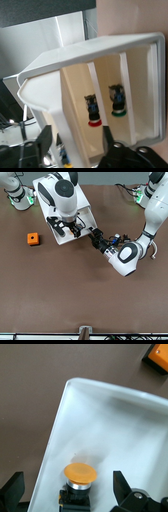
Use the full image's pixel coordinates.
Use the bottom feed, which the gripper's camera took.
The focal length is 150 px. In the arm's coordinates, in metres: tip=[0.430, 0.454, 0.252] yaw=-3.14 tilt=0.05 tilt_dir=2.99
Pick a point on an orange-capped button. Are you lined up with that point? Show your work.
Orange-capped button: pixel (80, 473)
Going straight down, the gripper lands at: (68, 471)
Gap right in the image ≈ 0.013 m
Gap up in the image ≈ -0.002 m
Image right, in the arm's axes = (cos(yaw), sin(yaw)) = (cos(-3.14), sin(-3.14)) = (-1.000, -0.002)
Image up, in the arm's axes = (-sin(yaw), cos(yaw)) = (0.002, -1.000)
Move = gap right × image right + gap up × image up = 0.013 × (-1.000, -0.002) + (-0.002) × (0.002, -1.000) = (-0.013, 0.002) m
Target = tip + move = (0.430, 0.454) + (-0.013, 0.002) = (0.417, 0.456) m
Length of the move = √((-0.013)² + 0.002²) = 0.013 m
Lined up (within 0.02 m)? 0.013 < 0.02, so yes
